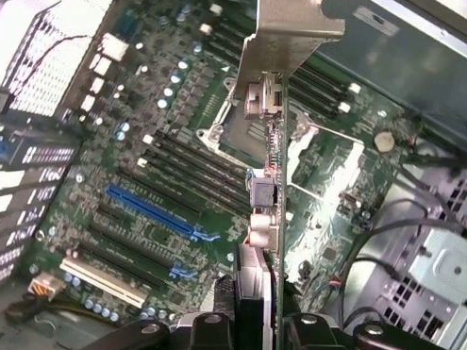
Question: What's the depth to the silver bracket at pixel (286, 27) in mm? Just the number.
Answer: 94

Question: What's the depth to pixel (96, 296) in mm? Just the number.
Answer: 362

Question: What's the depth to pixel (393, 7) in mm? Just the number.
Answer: 212

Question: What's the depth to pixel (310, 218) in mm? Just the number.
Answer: 365

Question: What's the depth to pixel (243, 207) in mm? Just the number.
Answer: 361

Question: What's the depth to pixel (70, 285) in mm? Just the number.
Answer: 362

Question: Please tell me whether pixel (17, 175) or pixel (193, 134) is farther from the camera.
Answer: pixel (193, 134)

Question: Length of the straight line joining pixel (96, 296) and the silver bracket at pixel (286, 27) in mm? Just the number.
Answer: 343

